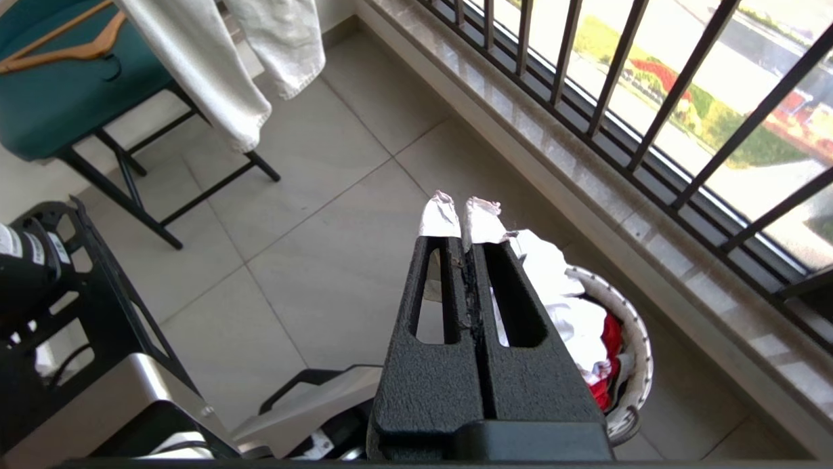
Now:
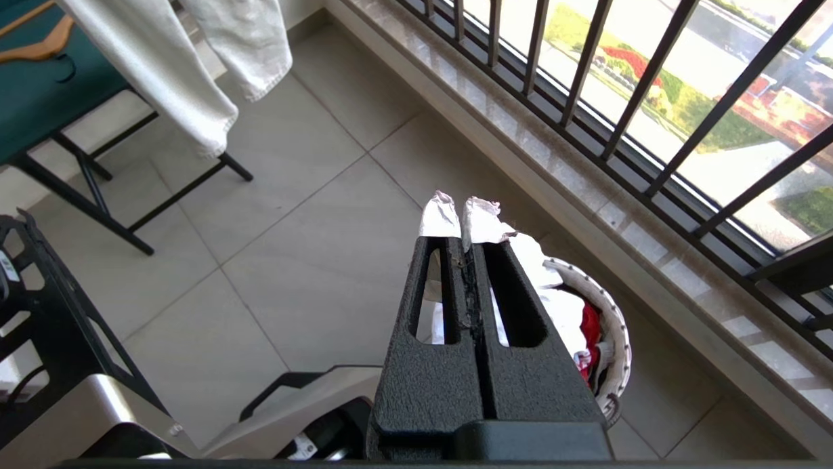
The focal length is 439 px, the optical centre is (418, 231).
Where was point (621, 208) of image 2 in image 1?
[646, 220]
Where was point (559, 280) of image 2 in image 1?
[581, 289]
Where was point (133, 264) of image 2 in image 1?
[162, 257]
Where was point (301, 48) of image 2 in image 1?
[333, 53]
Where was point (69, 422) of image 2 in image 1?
[111, 397]
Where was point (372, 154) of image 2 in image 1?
[397, 159]
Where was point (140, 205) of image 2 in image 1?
[172, 200]
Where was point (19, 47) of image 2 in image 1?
[71, 46]
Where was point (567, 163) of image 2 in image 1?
[592, 173]
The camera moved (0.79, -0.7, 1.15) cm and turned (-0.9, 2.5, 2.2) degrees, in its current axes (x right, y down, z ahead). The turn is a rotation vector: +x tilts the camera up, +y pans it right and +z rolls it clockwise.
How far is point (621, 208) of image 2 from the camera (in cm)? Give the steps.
Match in image 1: (646, 220)
Lens distortion: small
With the camera's turn undone = (646, 220) rotated by (0.9, -2.5, -2.2) degrees = (622, 205)
Disparity in y = 205 − 208 = -3 px, too small to triangulate
Estimated depth ≈ 86.6 cm
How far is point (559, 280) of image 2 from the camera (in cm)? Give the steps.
Match in image 1: (581, 289)
Lens distortion: small
With the camera's turn undone = (581, 289) rotated by (0.9, -2.5, -2.2) degrees = (561, 275)
Disparity in y = 275 − 280 = -5 px, too small to triangulate
Estimated depth ≈ 86.1 cm
